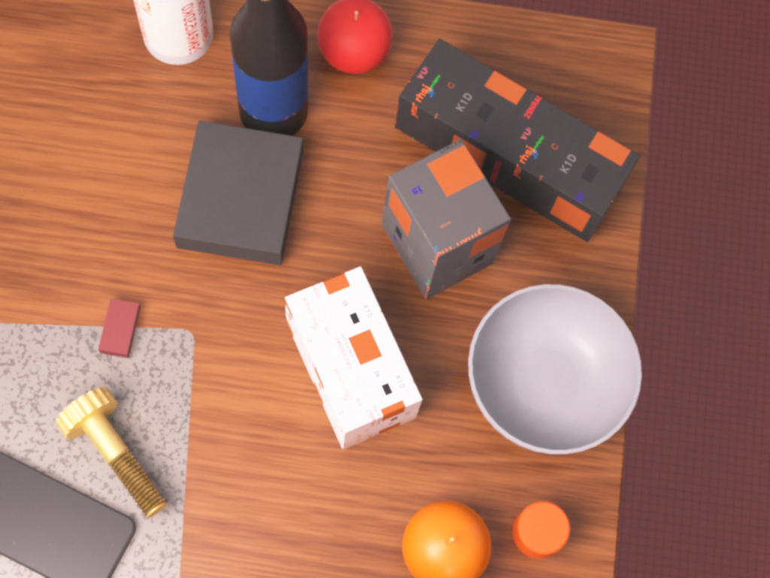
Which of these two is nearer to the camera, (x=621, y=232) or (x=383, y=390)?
(x=383, y=390)

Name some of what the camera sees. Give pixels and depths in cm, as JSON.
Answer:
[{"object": "cylinder", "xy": [541, 530], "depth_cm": 103.1}, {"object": "bowl", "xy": [554, 369], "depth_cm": 110.0}]

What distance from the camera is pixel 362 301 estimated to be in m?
1.037

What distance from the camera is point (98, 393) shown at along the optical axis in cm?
103.7

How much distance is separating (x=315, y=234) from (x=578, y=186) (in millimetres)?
224

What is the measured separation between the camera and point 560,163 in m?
1.089

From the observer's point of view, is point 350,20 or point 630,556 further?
point 630,556

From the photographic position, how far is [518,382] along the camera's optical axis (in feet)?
3.592

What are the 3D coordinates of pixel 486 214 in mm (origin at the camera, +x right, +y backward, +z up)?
(78, -1021, 57)

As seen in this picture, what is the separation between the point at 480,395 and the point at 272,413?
0.555 ft

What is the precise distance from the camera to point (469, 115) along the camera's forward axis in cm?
109.7

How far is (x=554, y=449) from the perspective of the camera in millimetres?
1049

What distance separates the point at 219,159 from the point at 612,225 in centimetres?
34.0

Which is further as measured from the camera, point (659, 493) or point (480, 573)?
point (659, 493)

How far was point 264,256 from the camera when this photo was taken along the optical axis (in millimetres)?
1101

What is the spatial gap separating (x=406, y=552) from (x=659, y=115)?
1.110 metres

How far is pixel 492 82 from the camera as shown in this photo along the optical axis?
1107 mm

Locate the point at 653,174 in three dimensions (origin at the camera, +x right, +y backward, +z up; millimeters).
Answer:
(387, -1920, 165)
